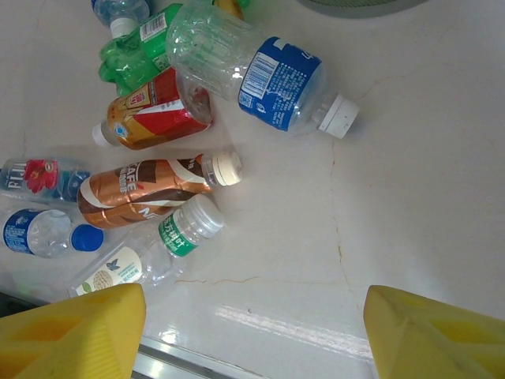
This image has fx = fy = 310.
- Which of the blue cap at pixel (87,237) and the blue label at pixel (281,69) is at the front, depth-wise?
= blue label
- What does the blue label at pixel (281,69) measure across? In cm, please. Just the number.
= 4.3
